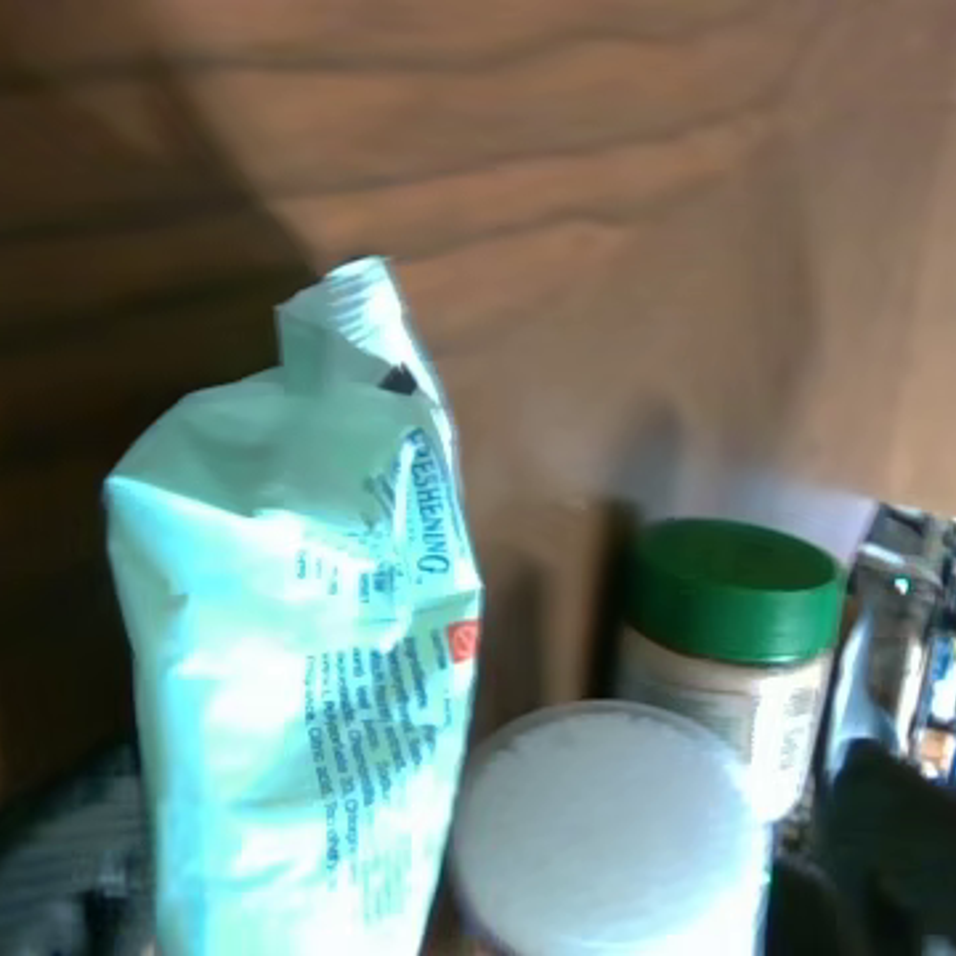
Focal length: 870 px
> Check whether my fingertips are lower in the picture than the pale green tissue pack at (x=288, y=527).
Yes.
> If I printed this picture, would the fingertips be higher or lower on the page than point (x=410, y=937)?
In the picture, the fingertips appear higher than point (x=410, y=937).
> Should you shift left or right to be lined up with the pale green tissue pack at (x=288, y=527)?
Left, judging by the image.
